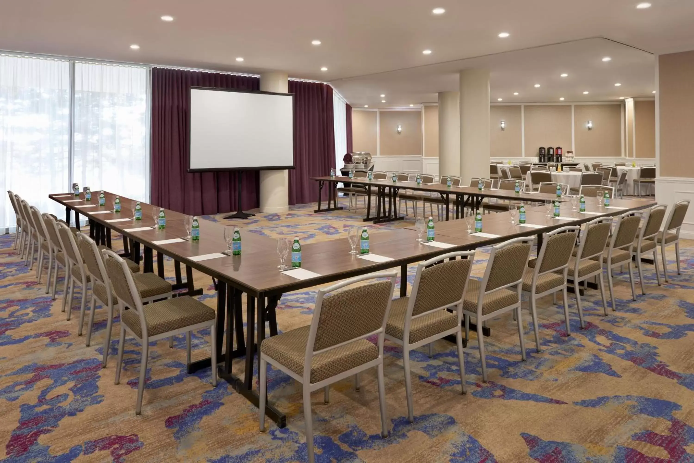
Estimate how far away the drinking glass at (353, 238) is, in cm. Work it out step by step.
Edge pixels: (353, 225), (352, 255)
Real size ≈ 19.1 cm
Size in pixels = √((353 - 352)² + (255 - 225)²) = 30 px
Focal length ≈ 530 px
Distance from the camera = focal length × real size / size in pixels = 530 × 19.1 / 30 = 337.4 cm
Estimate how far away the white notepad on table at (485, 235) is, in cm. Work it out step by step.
Edge pixels: (470, 234), (501, 236)
Real size ≈ 23.9 cm
Size in pixels = √((501 - 470)² + (236 - 234)²) = 31 px
Distance from the camera = focal length × real size / size in pixels = 530 × 23.9 / 31 = 408.6 cm
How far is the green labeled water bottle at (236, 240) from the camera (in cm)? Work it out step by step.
Edge pixels: (236, 227), (236, 255)
Real size ≈ 17.8 cm
Size in pixels = 255 - 227 = 28 px
Distance from the camera = focal length × real size / size in pixels = 530 × 17.8 / 28 = 336.9 cm
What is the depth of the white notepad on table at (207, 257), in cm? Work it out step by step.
Edge pixels: (191, 259), (223, 254)
Real size ≈ 20.9 cm
Size in pixels = √((223 - 191)² + (259 - 254)²) = 32 px
Distance from the camera = focal length × real size / size in pixels = 530 × 20.9 / 32 = 346.2 cm
